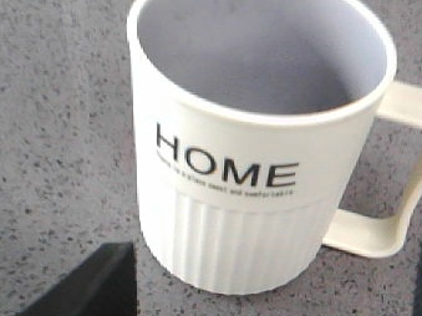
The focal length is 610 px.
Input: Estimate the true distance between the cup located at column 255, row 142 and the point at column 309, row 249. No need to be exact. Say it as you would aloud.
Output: seven centimetres
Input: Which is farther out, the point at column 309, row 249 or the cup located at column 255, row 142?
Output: the point at column 309, row 249
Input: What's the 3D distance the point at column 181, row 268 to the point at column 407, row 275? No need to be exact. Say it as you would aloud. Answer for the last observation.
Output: nine centimetres
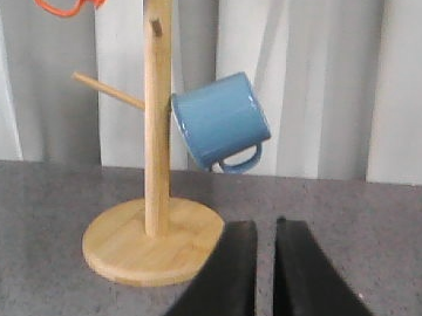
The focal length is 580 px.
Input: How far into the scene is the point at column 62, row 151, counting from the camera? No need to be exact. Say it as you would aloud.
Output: seventy-three centimetres
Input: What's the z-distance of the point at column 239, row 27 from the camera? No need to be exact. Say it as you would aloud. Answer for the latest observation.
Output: sixty centimetres
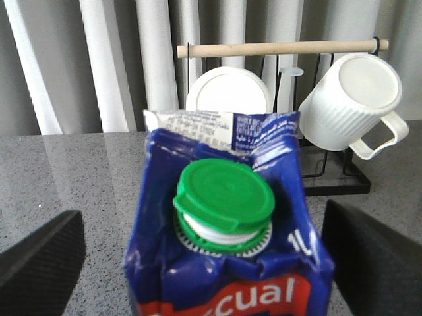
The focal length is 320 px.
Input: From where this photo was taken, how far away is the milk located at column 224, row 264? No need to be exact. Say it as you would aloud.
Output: nine centimetres
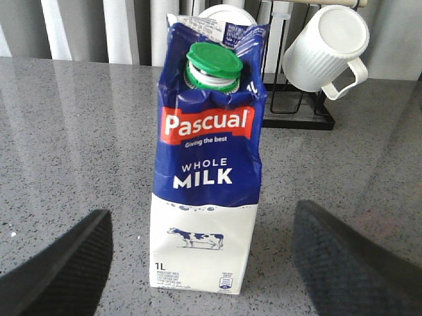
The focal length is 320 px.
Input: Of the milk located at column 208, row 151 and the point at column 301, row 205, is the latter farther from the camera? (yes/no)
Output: no
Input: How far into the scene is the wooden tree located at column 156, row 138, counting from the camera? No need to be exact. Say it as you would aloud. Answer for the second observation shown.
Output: fifty-one centimetres
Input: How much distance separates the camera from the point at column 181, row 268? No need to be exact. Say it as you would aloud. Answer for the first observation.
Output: twenty-three centimetres
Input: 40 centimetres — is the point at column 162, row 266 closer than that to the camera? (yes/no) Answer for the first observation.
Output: yes
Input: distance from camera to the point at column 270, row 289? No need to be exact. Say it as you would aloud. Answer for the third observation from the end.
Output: fifty centimetres
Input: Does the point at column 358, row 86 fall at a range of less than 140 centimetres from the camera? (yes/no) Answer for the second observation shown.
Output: yes
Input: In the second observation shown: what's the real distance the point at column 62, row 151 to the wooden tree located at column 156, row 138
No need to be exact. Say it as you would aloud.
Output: twenty-six centimetres
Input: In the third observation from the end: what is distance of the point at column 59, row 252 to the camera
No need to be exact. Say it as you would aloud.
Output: fifty-five centimetres
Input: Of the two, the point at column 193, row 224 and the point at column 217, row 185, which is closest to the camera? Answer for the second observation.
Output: the point at column 193, row 224
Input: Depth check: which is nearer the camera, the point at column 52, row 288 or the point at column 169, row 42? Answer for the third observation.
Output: the point at column 52, row 288
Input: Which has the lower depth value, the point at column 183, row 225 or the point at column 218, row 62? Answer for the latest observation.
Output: the point at column 218, row 62
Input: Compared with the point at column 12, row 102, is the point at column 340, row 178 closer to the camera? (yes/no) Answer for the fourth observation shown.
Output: yes
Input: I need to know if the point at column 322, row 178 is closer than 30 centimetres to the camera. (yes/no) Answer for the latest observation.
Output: no
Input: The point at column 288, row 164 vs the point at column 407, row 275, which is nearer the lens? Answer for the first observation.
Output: the point at column 288, row 164
